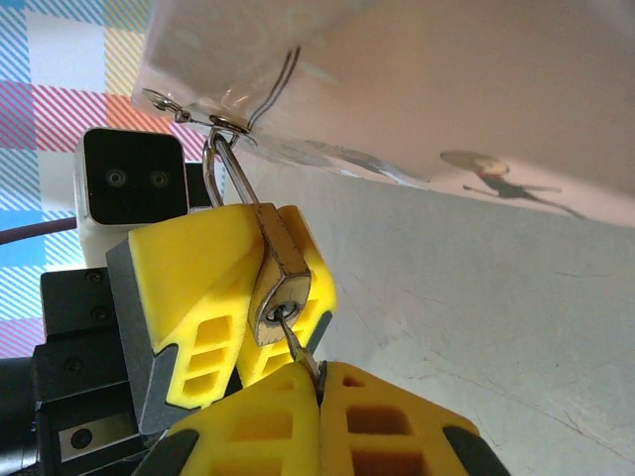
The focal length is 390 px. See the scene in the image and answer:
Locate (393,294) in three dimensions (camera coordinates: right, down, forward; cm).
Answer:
(4.6, 3.1, 22.5)

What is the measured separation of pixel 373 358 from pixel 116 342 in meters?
0.155

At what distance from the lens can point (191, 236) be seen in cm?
9.8

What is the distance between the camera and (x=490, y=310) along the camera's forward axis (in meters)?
0.164

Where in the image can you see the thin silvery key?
(301, 355)

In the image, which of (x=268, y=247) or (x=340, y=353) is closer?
(x=268, y=247)

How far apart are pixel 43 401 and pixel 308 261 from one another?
9.9 centimetres

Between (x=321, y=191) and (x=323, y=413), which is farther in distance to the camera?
(x=321, y=191)

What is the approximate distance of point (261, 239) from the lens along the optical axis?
9.5 centimetres

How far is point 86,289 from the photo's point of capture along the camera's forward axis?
0.463 feet

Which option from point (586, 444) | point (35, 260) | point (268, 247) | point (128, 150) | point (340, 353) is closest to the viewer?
point (268, 247)

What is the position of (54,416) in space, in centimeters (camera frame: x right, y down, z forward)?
(-8.4, 5.8, 12.5)

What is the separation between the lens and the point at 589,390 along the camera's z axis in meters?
0.129

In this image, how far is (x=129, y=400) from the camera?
0.451 feet

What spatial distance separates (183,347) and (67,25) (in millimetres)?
601

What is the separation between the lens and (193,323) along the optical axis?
0.311ft

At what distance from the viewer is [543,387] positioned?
0.144 meters

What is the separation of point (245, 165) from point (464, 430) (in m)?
0.455
